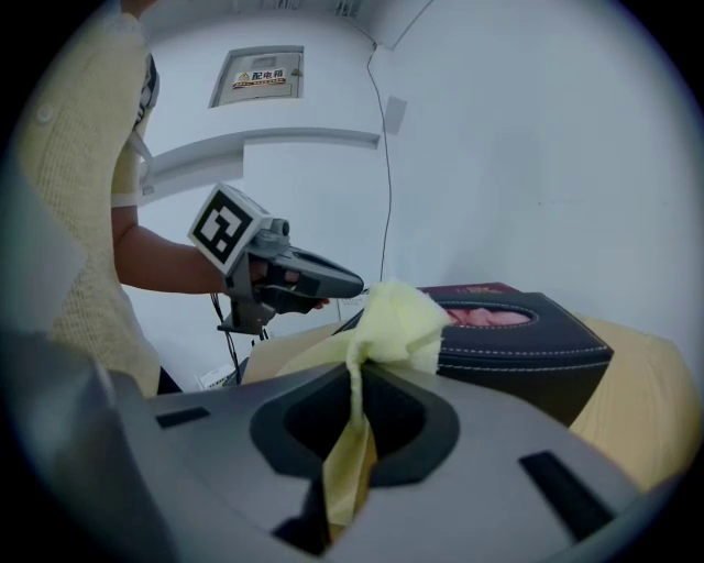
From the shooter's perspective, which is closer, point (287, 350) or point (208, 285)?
point (208, 285)

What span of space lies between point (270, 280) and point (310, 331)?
208 millimetres

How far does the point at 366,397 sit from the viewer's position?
0.10m

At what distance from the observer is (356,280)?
0.631 feet

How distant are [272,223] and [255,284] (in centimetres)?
7.4

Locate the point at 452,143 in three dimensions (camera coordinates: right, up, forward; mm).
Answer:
(354, 508, 461)

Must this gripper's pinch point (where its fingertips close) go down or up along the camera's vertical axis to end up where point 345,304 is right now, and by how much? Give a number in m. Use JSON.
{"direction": "down", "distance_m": 0.064}

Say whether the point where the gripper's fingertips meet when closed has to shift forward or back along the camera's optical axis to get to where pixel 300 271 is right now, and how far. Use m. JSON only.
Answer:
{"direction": "forward", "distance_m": 0.051}

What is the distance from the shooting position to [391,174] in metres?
0.79

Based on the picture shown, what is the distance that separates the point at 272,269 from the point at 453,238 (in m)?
0.62

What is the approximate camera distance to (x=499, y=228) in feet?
1.30

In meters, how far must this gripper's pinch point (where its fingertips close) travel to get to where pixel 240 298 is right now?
0.12

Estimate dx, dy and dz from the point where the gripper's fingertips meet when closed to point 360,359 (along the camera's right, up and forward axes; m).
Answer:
(0.009, 0.000, -0.002)

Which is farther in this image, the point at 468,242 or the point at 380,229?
the point at 380,229

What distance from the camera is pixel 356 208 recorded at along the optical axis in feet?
2.52

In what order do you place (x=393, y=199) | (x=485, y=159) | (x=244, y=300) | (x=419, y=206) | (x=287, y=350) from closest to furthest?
(x=244, y=300), (x=287, y=350), (x=485, y=159), (x=419, y=206), (x=393, y=199)

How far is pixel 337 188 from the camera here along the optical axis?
71.5cm

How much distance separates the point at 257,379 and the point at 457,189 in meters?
0.76

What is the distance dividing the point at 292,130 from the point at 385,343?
894 millimetres

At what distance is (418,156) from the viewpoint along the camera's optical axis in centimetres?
62.4

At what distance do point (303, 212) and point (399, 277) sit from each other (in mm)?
604

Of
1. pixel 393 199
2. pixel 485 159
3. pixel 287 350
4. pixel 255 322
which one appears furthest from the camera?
pixel 393 199

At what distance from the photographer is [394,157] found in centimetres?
75.0

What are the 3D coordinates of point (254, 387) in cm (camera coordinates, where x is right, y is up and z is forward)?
(-4.5, -4.7, 5.9)

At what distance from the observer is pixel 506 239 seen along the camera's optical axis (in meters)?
0.38

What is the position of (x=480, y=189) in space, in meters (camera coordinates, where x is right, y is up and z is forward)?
(0.400, 0.295, 0.427)

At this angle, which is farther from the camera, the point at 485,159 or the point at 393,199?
the point at 393,199
